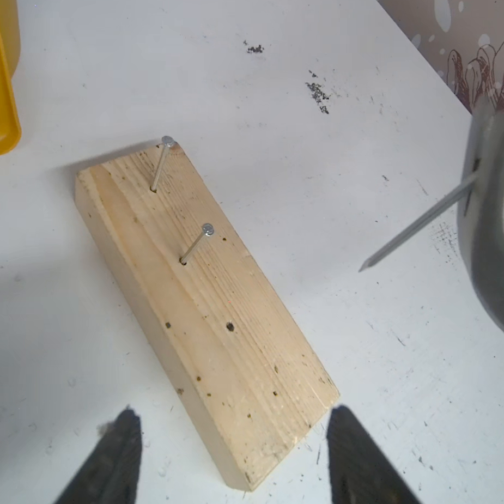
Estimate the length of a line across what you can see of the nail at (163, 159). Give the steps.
True span ~ 4.1 cm
Opposite edges: (156, 192), (169, 136)
Span in the image = sqrt((169 - 156)**2 + (192 - 136)**2) = 57 px
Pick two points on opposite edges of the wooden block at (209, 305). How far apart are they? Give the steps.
True span ~ 20.1 cm
Opposite edges: (127, 155), (289, 451)
Span in the image = sqrt((289 - 127)**2 + (451 - 155)**2) = 337 px
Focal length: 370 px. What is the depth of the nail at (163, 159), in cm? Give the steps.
Depth = focal length * true span / span in the image = 370 * 4.1 / 57 = 26.6 cm
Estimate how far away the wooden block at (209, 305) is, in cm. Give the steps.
Depth = focal length * true span / span in the image = 370 * 20.1 / 337 = 22.1 cm
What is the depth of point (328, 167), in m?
0.39
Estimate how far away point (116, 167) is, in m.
0.25
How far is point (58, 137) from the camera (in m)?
0.29
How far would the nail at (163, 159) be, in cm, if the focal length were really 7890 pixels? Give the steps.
Depth = focal length * true span / span in the image = 7890 * 4.1 / 57 = 567.5 cm
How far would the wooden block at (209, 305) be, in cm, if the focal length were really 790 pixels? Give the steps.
Depth = focal length * true span / span in the image = 790 * 20.1 / 337 = 47.1 cm
